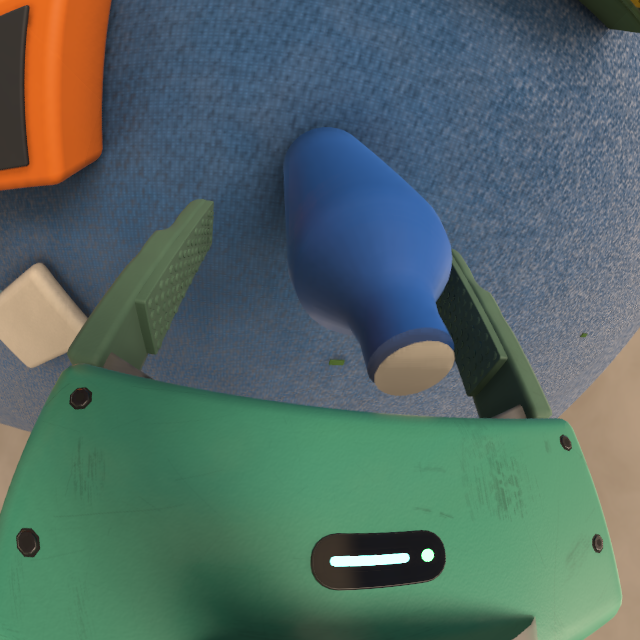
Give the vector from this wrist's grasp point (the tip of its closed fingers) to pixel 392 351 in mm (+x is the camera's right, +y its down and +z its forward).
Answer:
(13, 42, -71)

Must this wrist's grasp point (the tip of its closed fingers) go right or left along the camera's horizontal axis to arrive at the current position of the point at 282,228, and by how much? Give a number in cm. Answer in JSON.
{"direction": "left", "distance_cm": 3.0}

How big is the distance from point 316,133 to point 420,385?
0.153 metres

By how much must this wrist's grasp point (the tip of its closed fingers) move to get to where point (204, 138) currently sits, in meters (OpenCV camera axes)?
(-0.076, -0.079, 0.030)

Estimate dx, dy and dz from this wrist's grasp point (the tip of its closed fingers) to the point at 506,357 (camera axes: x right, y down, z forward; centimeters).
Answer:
(5.6, 4.7, -5.1)

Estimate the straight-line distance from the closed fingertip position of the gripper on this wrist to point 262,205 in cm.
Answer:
9.1

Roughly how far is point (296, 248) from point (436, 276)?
0.138ft

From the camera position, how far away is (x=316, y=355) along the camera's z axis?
1.042 ft

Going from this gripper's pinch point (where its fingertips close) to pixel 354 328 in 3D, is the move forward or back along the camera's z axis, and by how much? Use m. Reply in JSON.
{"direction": "back", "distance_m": 0.058}

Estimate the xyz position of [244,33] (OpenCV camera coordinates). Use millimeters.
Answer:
(-44, -165, 130)

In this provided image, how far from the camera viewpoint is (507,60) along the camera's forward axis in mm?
144

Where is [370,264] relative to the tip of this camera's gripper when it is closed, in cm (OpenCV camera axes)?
(0.9, 2.1, -6.1)

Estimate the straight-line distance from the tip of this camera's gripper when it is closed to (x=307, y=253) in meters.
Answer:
0.055

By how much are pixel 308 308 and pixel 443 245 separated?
0.047m

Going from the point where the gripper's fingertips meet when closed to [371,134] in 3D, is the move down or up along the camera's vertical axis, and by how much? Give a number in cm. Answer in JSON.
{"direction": "up", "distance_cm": 8.5}

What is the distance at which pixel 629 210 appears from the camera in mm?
227

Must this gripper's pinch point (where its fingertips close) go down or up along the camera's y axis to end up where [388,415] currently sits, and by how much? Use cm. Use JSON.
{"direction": "down", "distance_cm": 5.2}

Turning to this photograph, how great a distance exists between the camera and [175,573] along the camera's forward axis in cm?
2.7

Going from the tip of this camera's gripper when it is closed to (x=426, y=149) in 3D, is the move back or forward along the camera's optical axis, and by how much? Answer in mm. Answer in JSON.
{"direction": "forward", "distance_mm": 49}

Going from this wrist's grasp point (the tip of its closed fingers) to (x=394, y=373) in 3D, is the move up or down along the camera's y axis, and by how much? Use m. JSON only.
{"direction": "down", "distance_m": 0.047}
